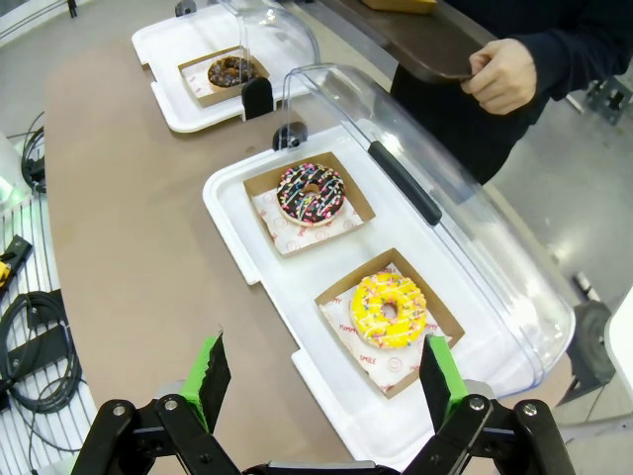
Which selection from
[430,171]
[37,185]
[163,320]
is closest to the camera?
[430,171]

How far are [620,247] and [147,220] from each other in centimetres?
244.4

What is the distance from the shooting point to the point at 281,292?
0.440 m

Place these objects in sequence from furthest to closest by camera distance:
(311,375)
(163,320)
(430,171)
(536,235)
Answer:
(536,235)
(163,320)
(311,375)
(430,171)

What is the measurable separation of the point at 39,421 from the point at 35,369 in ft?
0.311

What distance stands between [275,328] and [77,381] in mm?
386

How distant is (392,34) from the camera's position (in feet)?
1.394

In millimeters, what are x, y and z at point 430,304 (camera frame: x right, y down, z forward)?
(141, 73, 427)

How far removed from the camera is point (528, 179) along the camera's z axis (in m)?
1.844

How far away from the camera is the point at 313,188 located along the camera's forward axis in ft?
1.580

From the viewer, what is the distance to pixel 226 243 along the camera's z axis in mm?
475

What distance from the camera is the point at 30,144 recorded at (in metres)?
0.670

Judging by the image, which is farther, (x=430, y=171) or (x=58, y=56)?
(x=58, y=56)

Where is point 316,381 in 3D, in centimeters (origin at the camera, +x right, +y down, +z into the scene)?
(0.0, 15.0, 37.8)

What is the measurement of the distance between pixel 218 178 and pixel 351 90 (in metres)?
0.230

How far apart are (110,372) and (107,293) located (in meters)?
0.109

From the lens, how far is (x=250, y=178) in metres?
0.490

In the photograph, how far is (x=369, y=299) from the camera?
0.414 m

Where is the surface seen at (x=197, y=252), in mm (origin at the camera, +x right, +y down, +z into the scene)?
(-161, 10, 466)

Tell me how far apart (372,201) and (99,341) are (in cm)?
42.9

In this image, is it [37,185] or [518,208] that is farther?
[518,208]

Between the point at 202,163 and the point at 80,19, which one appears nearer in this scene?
the point at 202,163

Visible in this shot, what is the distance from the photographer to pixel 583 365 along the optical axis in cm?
96.3
